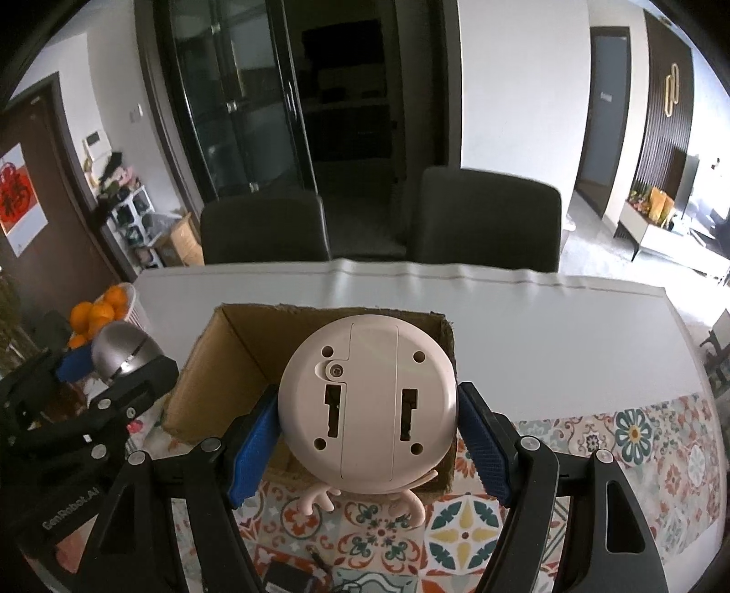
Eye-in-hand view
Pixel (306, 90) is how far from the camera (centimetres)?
It's roughly 218.8 centimetres from the lens.
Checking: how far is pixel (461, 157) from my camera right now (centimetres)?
Around 105.1 centimetres.
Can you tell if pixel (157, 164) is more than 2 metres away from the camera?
No
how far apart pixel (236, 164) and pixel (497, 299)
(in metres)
That's roughly 1.539 metres.
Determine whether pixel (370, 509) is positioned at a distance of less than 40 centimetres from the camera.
Yes
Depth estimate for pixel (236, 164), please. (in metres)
Roughly 1.305 metres from the viewpoint.
